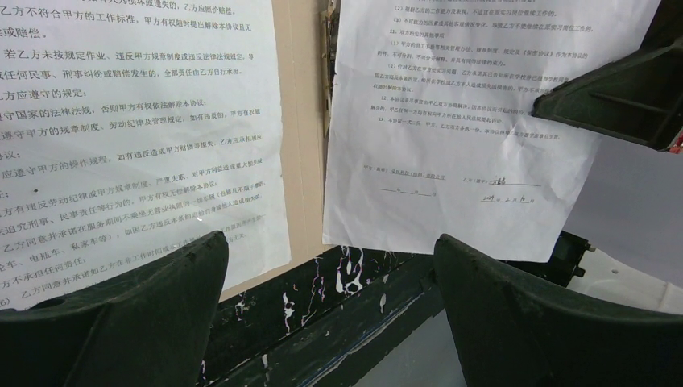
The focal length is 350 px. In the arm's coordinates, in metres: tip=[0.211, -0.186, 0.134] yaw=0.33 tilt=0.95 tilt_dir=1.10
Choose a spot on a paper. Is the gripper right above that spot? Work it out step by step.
Paper: at (141, 114)
Spot straight below the gripper: (205, 189)
Gap right in the picture ≈ -0.033 m
Gap up in the picture ≈ 0.049 m
Picture right, in the arm's axes = (cos(yaw), sin(yaw)) = (cos(0.33), sin(0.33)) = (0.946, 0.324)
Picture up, in the arm's axes = (-sin(yaw), cos(yaw)) = (-0.324, 0.946)
Move = gap right × picture right + gap up × picture up = -0.033 × (0.946, 0.324) + 0.049 × (-0.324, 0.946) = (-0.047, 0.036) m
New position = tip + move = (0.211, -0.186) + (-0.047, 0.036) = (0.164, -0.150) m
Distance to move = √((-0.047)² + 0.036²) = 0.059 m
Lined up (within 0.02 m)? 0.059 ≥ 0.02, so no
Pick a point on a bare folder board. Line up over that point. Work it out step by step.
Bare folder board: at (297, 102)
Spot straight below the gripper: (205, 189)
Gap right in the picture ≈ 0.078 m
Gap up in the picture ≈ 0.055 m
Picture right, in the arm's axes = (cos(yaw), sin(yaw)) = (cos(0.33), sin(0.33)) = (0.946, 0.324)
Picture up, in the arm's axes = (-sin(yaw), cos(yaw)) = (-0.324, 0.946)
Move = gap right × picture right + gap up × picture up = 0.078 × (0.946, 0.324) + 0.055 × (-0.324, 0.946) = (0.056, 0.077) m
New position = tip + move = (0.211, -0.186) + (0.056, 0.077) = (0.267, -0.109) m
Distance to move = √(0.056² + 0.077²) = 0.095 m
Lined up before moving (within 0.02 m)? 0.095 ≥ 0.02, so no
